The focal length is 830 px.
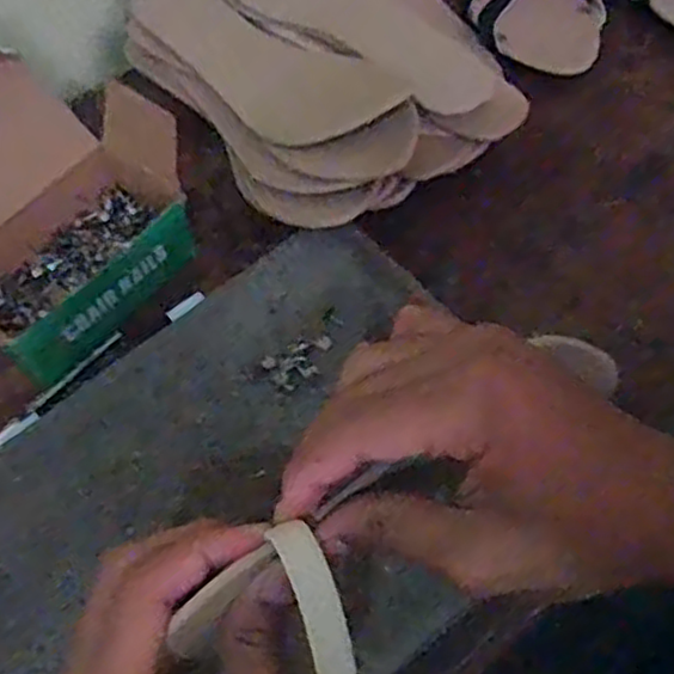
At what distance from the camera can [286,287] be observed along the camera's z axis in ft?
1.492

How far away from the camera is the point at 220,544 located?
0.847 feet

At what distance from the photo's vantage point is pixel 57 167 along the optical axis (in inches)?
19.16

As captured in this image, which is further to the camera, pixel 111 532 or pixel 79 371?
pixel 79 371

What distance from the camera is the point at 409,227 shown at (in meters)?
0.481

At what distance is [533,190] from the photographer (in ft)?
1.609

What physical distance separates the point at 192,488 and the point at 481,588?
195 mm

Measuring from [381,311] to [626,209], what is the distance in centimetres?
16.0

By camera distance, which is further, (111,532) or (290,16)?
(290,16)

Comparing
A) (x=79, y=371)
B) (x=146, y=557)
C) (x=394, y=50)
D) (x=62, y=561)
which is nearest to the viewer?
(x=146, y=557)

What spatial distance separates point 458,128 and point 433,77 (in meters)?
0.038

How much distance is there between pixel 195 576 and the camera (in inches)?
9.86

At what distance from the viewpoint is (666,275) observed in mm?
458

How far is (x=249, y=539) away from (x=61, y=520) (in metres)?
0.179

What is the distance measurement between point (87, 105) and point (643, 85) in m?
0.337

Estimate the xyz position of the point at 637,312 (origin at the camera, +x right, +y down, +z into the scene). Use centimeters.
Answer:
(16.5, -1.3, 45.1)

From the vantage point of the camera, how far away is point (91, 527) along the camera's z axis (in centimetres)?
39.6

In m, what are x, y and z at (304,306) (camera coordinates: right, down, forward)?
(-0.018, -0.016, 0.449)

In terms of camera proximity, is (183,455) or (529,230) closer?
(183,455)

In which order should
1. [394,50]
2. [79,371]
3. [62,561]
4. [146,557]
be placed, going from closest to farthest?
1. [146,557]
2. [62,561]
3. [79,371]
4. [394,50]

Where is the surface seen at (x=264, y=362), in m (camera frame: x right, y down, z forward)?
(-0.038, 0.014, 0.432)

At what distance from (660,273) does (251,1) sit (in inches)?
11.99

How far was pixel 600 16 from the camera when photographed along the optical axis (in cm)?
55.0
